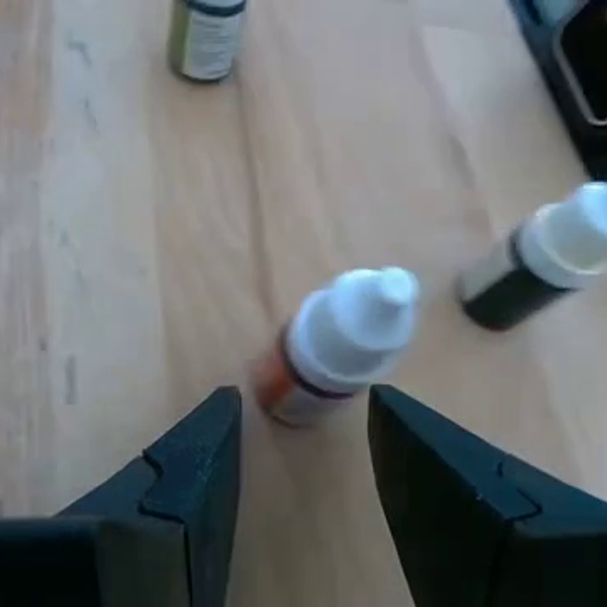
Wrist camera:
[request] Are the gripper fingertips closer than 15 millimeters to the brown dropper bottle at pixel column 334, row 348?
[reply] no
